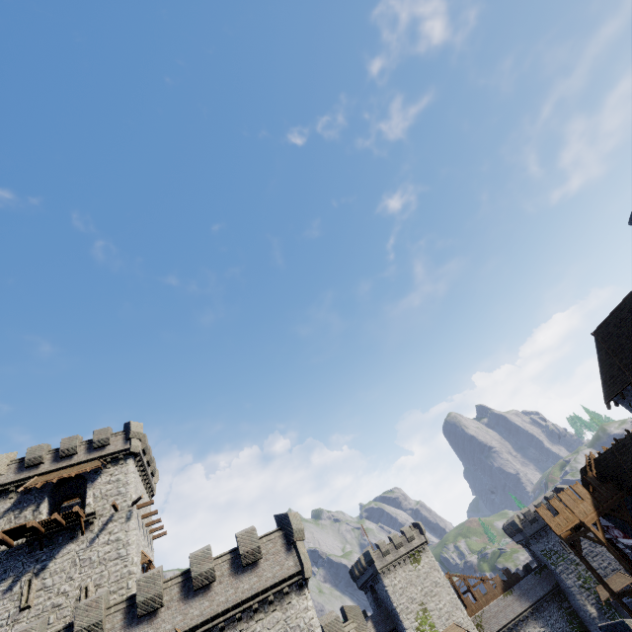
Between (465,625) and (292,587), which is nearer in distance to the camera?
(292,587)

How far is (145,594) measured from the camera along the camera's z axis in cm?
1853

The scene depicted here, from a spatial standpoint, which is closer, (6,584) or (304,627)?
(304,627)

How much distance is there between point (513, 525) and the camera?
53.0 m

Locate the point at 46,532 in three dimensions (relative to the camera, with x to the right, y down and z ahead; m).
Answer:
(-21.05, 16.96, 24.72)

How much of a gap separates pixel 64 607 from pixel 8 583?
4650 millimetres

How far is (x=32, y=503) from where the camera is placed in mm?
26422

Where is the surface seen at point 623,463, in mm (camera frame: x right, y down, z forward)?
(27484, 13191, 28234)

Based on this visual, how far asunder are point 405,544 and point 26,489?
168 feet

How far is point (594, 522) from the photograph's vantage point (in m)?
25.8

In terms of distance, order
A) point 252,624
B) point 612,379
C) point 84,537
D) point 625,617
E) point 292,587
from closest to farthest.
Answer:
point 252,624
point 292,587
point 84,537
point 612,379
point 625,617

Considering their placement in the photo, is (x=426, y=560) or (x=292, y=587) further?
(x=426, y=560)

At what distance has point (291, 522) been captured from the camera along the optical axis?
22469 millimetres

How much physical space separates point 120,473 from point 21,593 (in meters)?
8.98

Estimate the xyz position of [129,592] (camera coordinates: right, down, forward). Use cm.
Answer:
(-1360, 2024, 2309)

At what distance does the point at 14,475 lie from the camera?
27359 millimetres

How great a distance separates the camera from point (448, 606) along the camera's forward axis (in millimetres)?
46344

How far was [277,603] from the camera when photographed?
19781 millimetres

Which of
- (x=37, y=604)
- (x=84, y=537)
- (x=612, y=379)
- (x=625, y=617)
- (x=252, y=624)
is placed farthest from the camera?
(x=625, y=617)

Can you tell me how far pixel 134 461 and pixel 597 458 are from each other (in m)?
45.2

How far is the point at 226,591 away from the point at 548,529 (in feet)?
187

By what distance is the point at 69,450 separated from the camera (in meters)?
29.2

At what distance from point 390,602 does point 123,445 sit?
145ft
